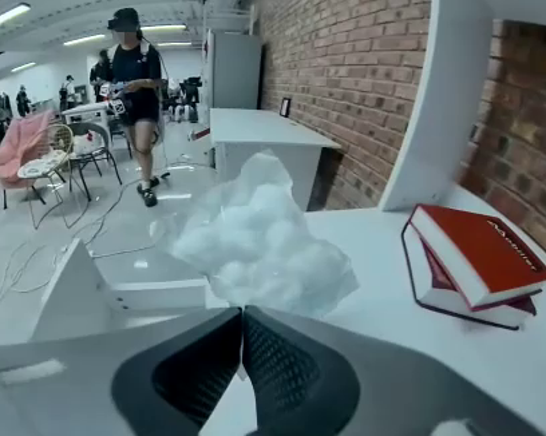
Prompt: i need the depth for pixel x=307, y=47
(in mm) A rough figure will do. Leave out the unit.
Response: 1074

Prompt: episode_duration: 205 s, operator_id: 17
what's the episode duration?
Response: 205 s

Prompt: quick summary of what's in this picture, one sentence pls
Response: A gripper reaches toward a clear, puffy plastic bag by a white desk with books on it, while a person in dark clothes and a cap stands in the room behind.

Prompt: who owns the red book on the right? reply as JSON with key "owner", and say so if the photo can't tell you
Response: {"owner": "can't tell from the photo"}

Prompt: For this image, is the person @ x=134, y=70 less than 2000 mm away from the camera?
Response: Yep

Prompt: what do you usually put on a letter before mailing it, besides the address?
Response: A postage stamp

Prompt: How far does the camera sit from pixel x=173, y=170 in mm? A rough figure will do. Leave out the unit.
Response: 2146

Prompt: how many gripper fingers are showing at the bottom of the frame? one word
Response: Two

